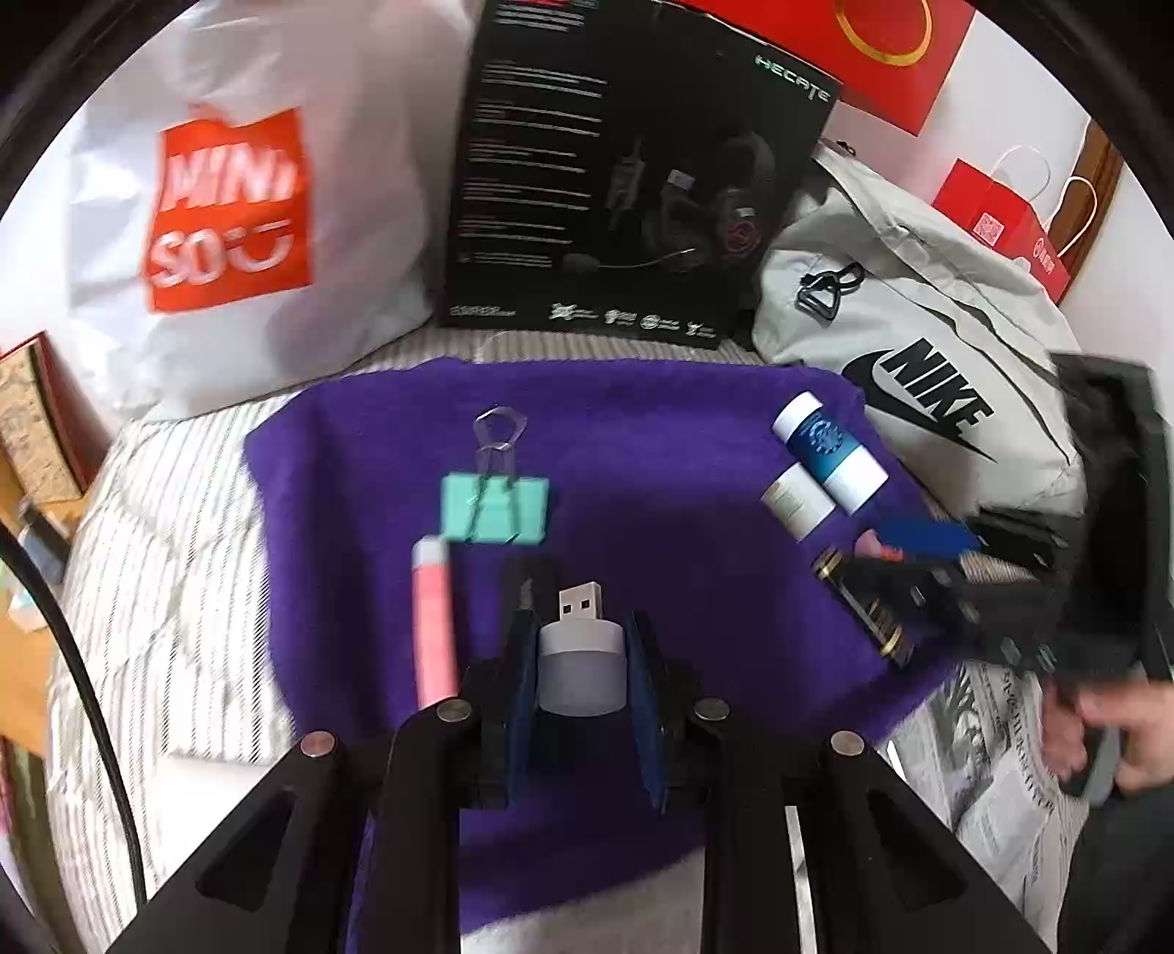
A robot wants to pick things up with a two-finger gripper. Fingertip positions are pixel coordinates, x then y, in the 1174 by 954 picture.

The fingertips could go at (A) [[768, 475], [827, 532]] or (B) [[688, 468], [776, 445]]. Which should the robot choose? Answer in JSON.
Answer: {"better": "A", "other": "misses"}

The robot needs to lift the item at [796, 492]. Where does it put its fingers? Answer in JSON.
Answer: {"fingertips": [[754, 470], [829, 550]]}

